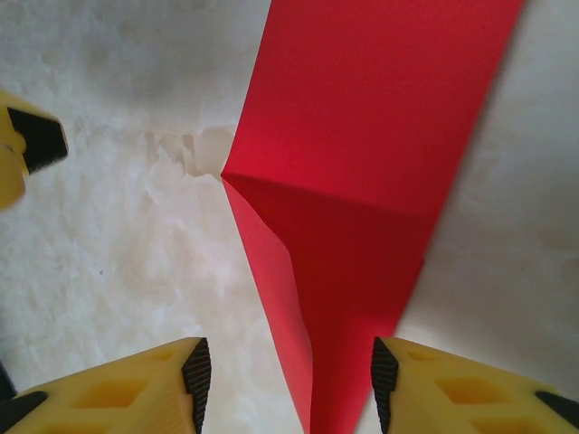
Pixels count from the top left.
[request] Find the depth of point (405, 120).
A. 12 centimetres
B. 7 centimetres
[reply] A
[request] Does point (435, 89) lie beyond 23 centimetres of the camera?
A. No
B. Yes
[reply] A
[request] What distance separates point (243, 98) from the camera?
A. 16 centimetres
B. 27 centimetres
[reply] A
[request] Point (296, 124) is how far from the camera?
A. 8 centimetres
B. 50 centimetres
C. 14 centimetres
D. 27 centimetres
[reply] C
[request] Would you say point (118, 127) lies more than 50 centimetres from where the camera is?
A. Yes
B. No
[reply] B
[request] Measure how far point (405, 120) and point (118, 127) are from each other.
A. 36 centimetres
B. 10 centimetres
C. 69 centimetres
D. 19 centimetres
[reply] D
